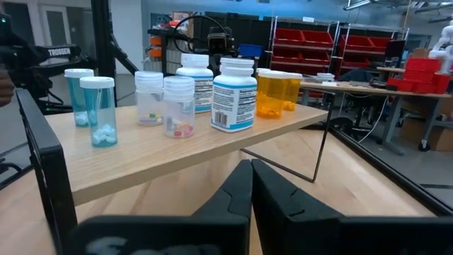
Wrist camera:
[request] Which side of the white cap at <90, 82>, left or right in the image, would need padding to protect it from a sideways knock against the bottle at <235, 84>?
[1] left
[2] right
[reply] [2]
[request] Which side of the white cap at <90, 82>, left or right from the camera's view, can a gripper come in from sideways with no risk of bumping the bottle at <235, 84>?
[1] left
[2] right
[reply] [1]
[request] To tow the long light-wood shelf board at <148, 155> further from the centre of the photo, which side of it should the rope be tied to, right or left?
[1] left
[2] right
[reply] [1]
